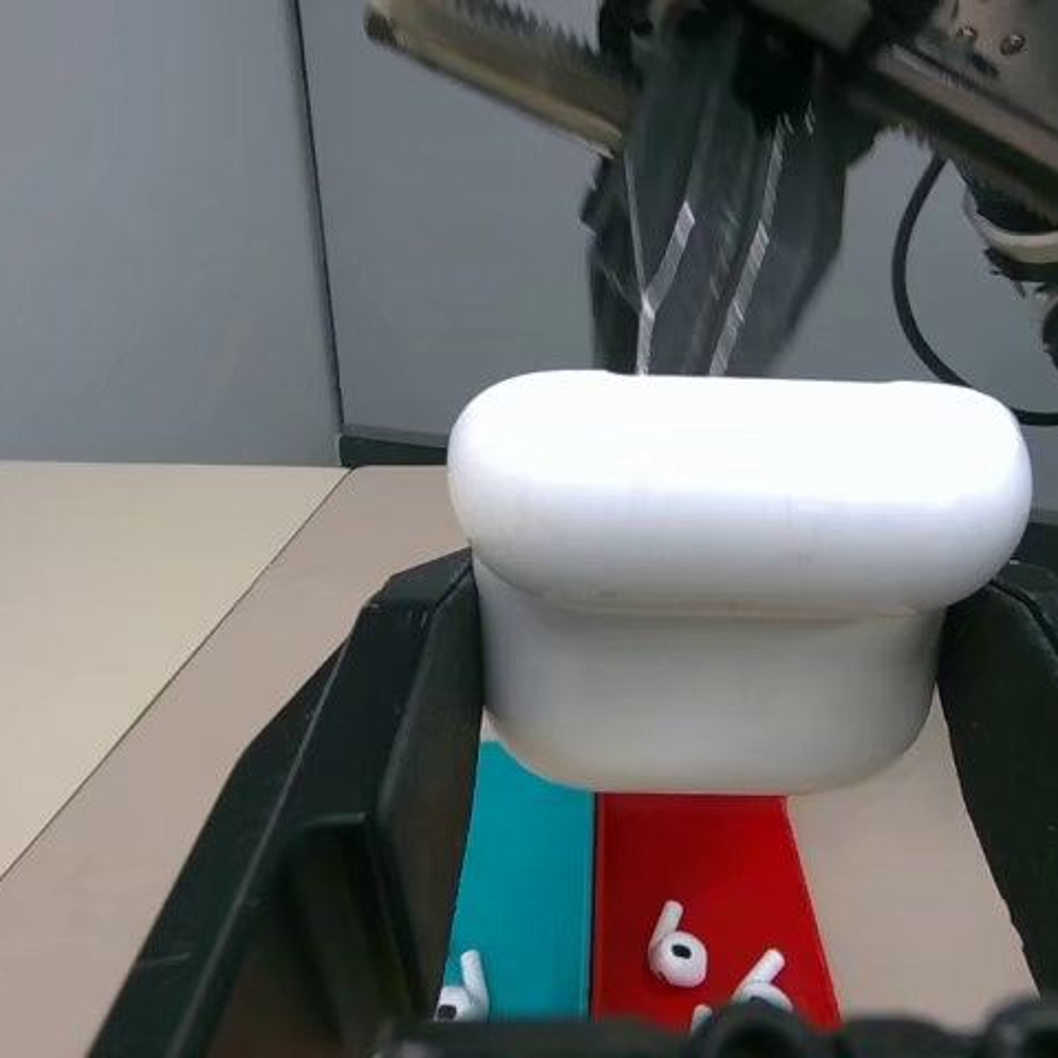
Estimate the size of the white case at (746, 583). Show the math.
Real span: about 4.7 cm
Endpoints: (477, 579), (977, 588)
Span in the image = sqrt((977 - 477)^2 + (588 - 579)^2) = 500 px
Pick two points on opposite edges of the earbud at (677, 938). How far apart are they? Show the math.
Real span: about 2.7 cm
Endpoints: (677, 902), (677, 986)
Span in the image = 986 - 902 = 84 px
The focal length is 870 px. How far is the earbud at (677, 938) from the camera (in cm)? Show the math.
Depth = focal length * real span / span in the image = 870 * 2.7 / 84 = 28.0 cm
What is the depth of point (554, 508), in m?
0.07
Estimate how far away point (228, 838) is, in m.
0.06
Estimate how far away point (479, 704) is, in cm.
9.2
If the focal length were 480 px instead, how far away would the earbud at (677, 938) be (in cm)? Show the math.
Depth = focal length * real span / span in the image = 480 * 2.7 / 84 = 15.4 cm
